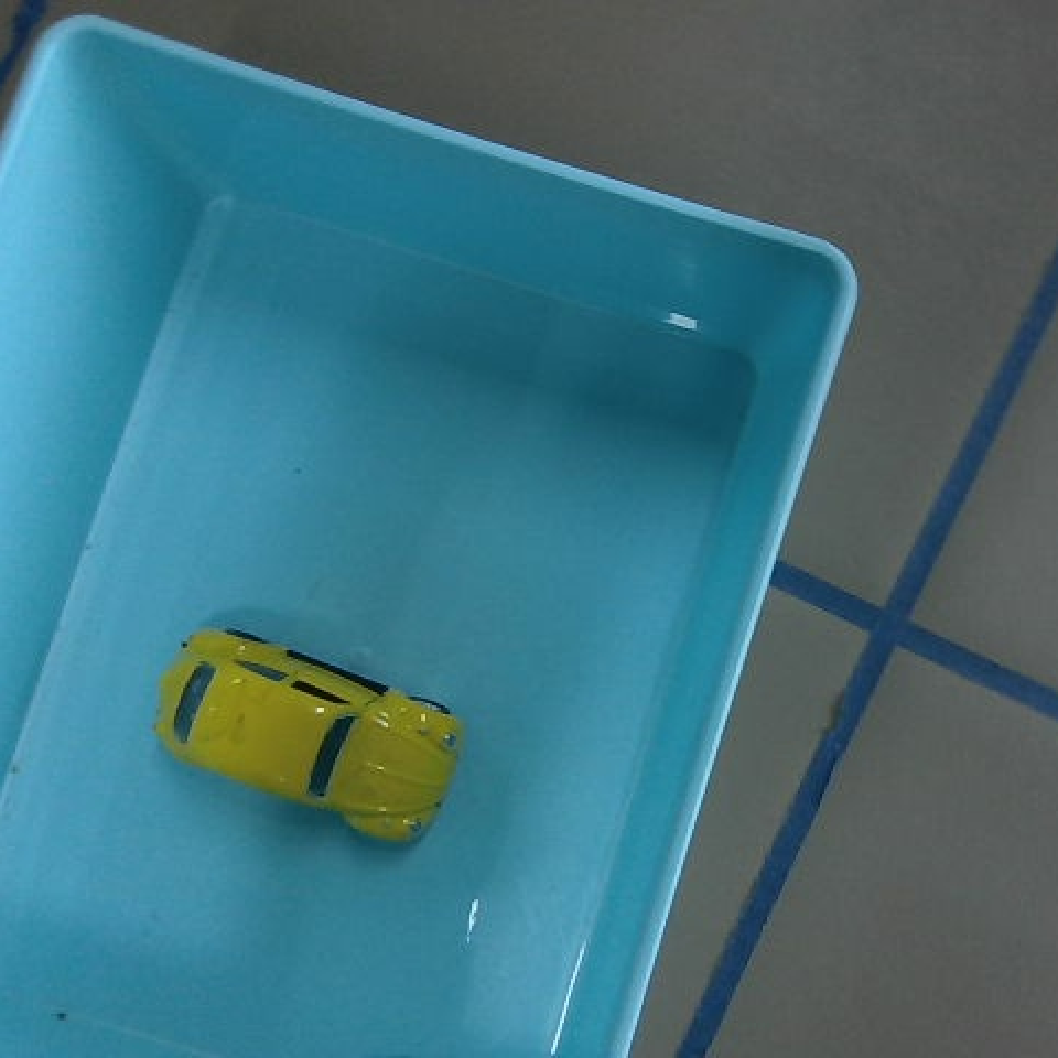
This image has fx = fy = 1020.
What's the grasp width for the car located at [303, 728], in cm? 4.9 cm
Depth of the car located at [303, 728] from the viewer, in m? 0.340 m
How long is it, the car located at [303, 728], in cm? 10.5 cm
